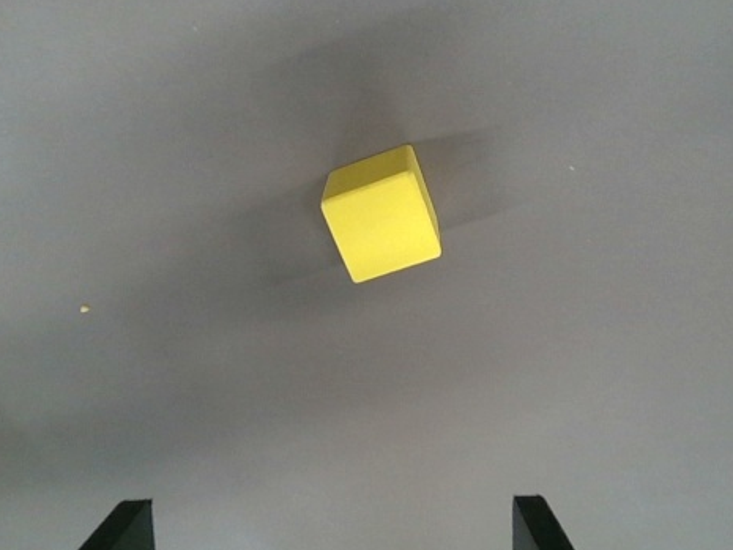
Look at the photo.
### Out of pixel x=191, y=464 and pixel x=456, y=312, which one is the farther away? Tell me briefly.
That would be pixel x=191, y=464.

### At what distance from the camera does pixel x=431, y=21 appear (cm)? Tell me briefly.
Around 30.0 cm.

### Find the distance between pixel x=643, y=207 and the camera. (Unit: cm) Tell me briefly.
Roughly 33.7 cm from the viewpoint.

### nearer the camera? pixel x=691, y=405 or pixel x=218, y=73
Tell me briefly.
Pixel x=218, y=73 sits closer.

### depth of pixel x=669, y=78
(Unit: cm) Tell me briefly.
Around 30.5 cm.

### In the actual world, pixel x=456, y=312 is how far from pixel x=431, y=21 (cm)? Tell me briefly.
Approximately 16.9 cm.

